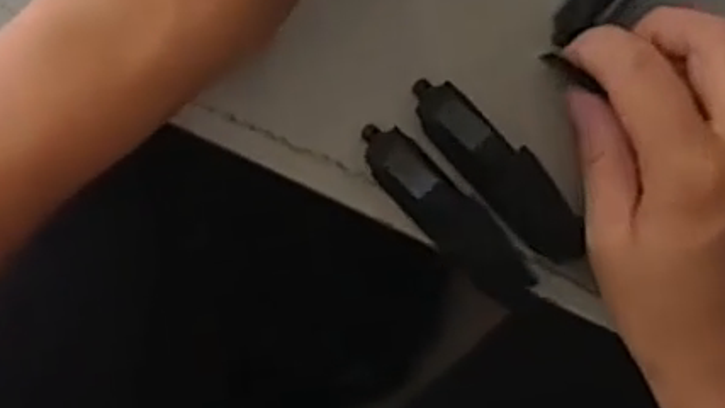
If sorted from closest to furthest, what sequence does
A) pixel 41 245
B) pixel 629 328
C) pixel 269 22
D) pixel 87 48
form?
pixel 87 48 < pixel 269 22 < pixel 629 328 < pixel 41 245

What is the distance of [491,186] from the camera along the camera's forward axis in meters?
0.355

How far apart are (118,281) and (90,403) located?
6.1 cm

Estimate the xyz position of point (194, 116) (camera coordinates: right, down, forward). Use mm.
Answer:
(-60, -31, 343)

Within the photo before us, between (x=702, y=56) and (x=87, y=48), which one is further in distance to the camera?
(x=702, y=56)

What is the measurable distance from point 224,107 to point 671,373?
0.173 meters

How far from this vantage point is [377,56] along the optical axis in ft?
1.144

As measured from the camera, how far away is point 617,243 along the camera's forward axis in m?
0.334

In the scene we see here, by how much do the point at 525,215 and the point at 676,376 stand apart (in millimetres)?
73

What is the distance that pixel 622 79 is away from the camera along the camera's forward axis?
0.311 metres

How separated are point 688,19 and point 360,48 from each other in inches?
4.28

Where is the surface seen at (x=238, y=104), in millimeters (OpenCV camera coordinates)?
(-44, -35, 341)

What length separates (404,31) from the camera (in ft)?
1.151

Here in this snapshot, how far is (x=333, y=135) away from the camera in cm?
34.7

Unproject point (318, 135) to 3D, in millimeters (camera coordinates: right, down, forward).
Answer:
(-16, -24, 347)

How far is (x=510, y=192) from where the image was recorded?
355 mm

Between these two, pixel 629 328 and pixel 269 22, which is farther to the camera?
pixel 629 328

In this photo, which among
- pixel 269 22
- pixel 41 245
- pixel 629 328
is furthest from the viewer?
pixel 41 245

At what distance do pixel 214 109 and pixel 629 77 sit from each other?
13.7cm

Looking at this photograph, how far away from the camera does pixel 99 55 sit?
0.894ft

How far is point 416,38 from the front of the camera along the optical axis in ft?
1.152

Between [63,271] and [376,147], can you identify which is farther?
[63,271]

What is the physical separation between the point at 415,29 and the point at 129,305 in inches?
8.73
